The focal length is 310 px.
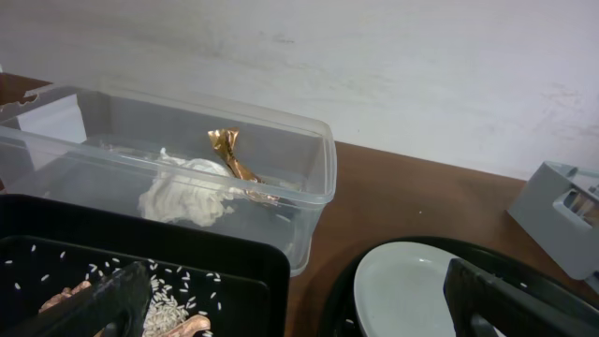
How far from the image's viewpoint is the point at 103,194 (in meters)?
0.305

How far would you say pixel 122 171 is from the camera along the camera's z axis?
0.280 metres

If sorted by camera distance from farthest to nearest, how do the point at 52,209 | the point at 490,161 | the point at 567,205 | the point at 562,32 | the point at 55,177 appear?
the point at 490,161 > the point at 562,32 > the point at 567,205 > the point at 55,177 > the point at 52,209

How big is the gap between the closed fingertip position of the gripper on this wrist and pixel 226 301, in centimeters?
20.4

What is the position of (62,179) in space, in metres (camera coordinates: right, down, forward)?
(-0.240, 0.010, 0.302)

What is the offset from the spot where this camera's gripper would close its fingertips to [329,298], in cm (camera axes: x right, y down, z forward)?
(2.8, 8.6, 18.6)

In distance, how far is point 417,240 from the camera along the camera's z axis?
37.5 centimetres

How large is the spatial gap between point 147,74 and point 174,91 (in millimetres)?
57

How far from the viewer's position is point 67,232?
11.04 inches

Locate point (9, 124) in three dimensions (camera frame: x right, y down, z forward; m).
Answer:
(-0.269, -0.042, 0.278)

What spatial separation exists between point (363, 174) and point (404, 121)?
0.550 ft

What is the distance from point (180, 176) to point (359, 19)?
43.3 cm

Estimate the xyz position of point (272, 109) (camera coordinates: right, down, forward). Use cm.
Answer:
(-5.7, -12.2, 61.2)

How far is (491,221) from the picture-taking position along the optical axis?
498mm

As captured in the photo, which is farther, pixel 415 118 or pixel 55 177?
pixel 415 118

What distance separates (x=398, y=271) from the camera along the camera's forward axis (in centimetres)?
34.3

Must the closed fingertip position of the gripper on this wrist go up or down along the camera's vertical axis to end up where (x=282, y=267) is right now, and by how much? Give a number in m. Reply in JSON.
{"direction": "down", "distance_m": 0.054}

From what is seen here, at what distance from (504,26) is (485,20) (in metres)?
0.039

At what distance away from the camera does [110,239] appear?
0.282 m

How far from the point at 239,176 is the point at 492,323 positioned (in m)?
0.333

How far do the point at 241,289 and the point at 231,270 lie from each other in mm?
21

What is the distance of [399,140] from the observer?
0.644m

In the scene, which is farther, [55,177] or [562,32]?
[562,32]

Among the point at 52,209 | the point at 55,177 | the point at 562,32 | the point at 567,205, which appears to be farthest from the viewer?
the point at 562,32

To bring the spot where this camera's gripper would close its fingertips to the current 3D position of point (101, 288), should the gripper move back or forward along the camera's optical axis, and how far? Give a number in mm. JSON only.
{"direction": "back", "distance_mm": 22}

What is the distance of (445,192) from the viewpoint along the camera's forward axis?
55.1 centimetres
